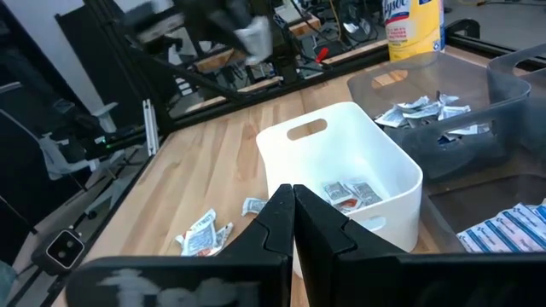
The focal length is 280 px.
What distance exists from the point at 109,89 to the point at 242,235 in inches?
157.06

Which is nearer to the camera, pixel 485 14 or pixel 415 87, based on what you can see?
pixel 415 87

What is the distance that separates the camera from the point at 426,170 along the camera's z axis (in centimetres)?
28.6

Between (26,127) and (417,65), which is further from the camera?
(26,127)

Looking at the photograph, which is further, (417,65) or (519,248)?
(417,65)

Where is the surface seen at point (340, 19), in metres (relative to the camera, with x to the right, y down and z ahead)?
(0.875, -1.685, 3.491)

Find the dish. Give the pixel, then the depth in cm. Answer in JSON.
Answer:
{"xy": [391, 175], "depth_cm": 29.1}

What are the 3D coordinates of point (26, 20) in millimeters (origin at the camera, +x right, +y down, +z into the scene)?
(-2518, -1345, 2814)

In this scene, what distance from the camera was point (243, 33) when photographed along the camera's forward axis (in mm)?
282

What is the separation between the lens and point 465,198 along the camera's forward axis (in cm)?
27.4

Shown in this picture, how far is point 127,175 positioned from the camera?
2.704 metres

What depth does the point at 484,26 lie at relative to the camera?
2903 mm

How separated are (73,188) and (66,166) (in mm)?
1075

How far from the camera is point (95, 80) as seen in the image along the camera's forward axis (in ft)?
11.101

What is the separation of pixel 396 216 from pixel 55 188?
3203 millimetres

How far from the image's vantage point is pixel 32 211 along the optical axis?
238.8 centimetres

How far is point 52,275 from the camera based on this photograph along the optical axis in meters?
0.380
